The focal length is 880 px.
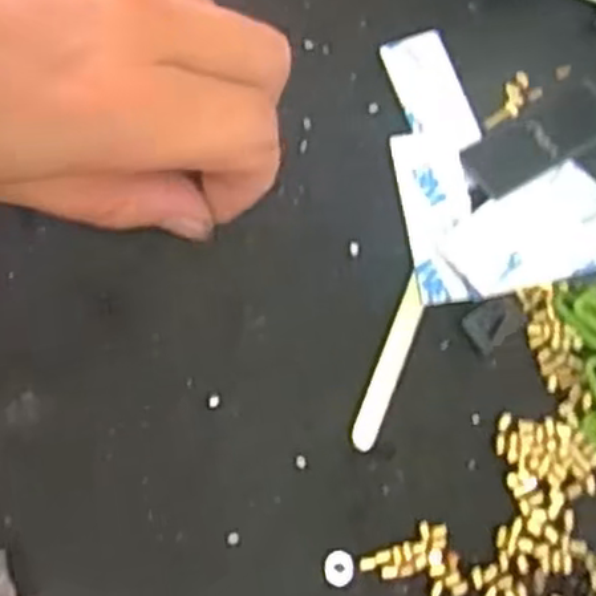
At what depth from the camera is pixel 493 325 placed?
26.7 cm

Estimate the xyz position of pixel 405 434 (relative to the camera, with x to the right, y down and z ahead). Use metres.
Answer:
(0.030, 0.038, 0.263)

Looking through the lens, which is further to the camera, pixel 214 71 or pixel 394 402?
pixel 394 402

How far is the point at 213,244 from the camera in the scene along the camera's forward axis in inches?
10.28

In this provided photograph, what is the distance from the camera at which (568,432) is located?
26.7cm

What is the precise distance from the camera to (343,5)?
0.915ft

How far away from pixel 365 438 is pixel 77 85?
0.132 m

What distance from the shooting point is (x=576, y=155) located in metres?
0.276

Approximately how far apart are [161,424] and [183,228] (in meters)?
0.056

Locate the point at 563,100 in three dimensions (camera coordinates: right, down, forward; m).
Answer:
(0.082, -0.062, 0.280)

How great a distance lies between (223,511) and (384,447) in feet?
0.160

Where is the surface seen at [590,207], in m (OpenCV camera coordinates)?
(0.086, -0.028, 0.274)

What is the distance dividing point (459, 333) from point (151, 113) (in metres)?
0.118

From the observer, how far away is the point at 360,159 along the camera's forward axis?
274mm

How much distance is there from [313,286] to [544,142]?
0.276ft

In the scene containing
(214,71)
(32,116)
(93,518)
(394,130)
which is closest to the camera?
(32,116)

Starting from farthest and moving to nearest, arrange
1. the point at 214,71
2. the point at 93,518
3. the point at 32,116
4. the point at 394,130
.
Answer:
the point at 394,130 > the point at 93,518 > the point at 214,71 > the point at 32,116

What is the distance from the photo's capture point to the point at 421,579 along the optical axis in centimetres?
25.7

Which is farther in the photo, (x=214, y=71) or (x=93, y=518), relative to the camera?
(x=93, y=518)

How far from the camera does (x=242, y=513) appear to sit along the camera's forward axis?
0.839ft

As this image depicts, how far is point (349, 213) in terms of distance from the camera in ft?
0.886

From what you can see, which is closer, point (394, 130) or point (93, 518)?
point (93, 518)

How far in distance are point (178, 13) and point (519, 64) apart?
0.123 metres
